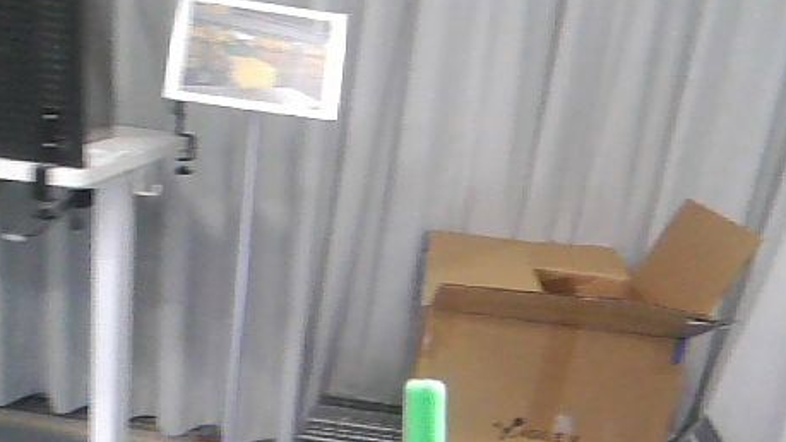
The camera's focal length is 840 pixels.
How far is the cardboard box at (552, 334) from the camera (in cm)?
157.9
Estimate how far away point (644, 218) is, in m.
2.092
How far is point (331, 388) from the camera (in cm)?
231.3
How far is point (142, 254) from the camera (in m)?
2.145
